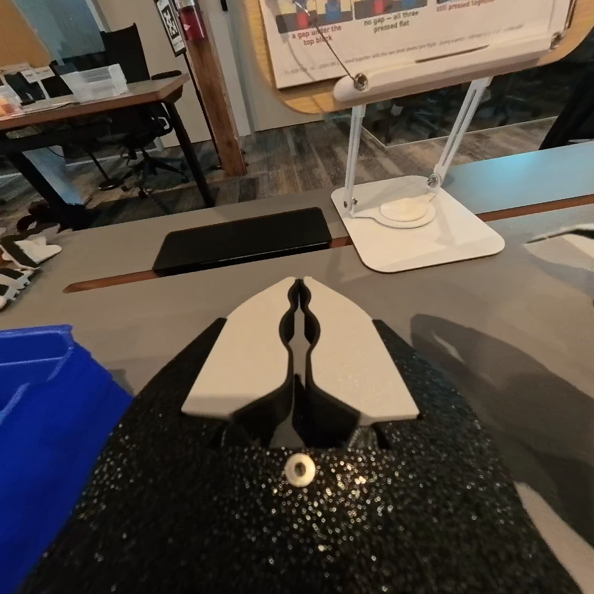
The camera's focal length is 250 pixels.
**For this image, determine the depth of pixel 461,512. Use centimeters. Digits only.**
4.4

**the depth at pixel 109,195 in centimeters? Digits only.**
236.2

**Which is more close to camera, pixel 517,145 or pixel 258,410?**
pixel 258,410

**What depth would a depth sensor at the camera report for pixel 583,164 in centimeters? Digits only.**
39.5

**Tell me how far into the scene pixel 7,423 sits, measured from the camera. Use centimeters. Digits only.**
11.3

